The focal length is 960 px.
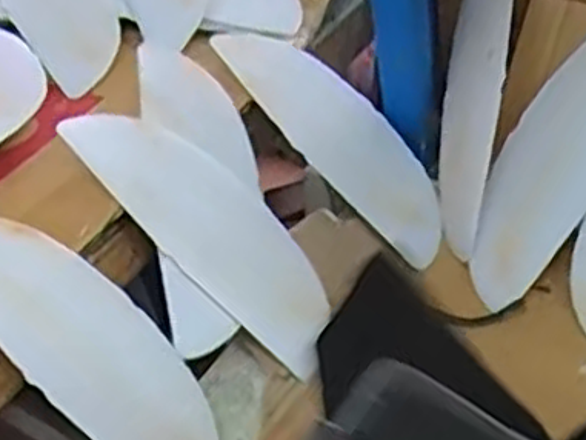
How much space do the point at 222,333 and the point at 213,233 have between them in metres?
0.060

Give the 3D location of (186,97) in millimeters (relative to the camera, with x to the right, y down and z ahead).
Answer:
(-62, -72, 577)

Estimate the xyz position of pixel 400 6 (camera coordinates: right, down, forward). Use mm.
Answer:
(62, -123, 557)

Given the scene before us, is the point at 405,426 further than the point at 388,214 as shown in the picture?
No

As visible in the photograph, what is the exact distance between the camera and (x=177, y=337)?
514 mm

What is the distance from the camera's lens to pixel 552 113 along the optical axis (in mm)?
554

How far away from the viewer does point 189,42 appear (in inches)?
25.18

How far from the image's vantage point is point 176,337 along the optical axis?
0.513 meters

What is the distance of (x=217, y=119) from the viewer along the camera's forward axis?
579 millimetres

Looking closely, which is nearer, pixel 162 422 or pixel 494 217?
pixel 162 422

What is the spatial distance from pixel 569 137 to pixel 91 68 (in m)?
0.308

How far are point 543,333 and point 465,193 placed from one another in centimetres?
9.9

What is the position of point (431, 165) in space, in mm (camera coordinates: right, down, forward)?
(89, -35, 616)

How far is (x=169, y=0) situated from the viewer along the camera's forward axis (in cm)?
66.7

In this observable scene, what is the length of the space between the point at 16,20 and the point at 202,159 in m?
0.203

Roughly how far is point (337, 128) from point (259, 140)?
50 millimetres

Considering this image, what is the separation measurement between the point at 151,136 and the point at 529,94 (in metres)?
0.226

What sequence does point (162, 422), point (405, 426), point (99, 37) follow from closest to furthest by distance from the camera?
point (405, 426), point (162, 422), point (99, 37)

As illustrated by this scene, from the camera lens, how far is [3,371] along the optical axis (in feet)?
1.695

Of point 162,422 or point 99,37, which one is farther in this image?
point 99,37

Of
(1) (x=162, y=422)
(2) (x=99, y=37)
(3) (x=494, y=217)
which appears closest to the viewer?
(1) (x=162, y=422)

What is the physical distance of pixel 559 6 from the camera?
0.567 meters

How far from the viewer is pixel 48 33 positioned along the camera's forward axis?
659 millimetres
